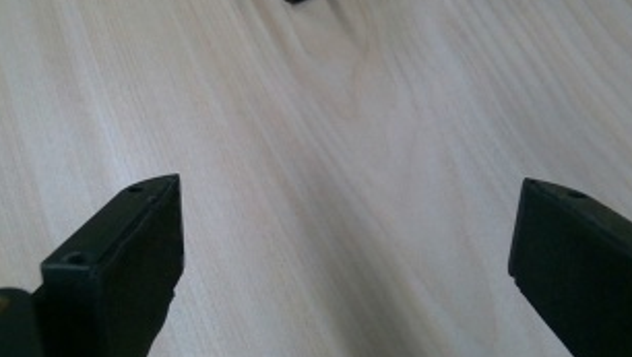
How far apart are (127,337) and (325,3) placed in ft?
0.523

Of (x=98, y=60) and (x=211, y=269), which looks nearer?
(x=211, y=269)

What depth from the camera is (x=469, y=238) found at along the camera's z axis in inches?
6.47

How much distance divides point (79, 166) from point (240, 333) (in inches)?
3.73

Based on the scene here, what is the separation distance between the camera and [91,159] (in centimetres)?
18.1

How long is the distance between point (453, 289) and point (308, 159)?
71 millimetres

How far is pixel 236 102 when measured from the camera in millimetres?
182

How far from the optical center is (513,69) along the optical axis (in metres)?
0.178

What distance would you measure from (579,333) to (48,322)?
0.282ft

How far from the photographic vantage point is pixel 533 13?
0.601ft

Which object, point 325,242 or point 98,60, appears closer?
point 325,242

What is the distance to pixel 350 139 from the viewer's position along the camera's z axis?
0.176 metres

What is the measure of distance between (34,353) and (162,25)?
0.555ft

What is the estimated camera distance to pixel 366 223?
0.551ft

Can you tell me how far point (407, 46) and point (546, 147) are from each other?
0.066m

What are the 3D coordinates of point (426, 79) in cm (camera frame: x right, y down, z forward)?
(4.4, -4.0, 17.9)

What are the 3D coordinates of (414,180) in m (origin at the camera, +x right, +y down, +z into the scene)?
(0.037, 0.001, 0.170)

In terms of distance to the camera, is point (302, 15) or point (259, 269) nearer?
point (259, 269)

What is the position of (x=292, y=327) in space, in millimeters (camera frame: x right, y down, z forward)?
(-9, 53, 162)

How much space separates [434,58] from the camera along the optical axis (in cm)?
18.1

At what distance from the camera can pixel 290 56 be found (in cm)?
18.5
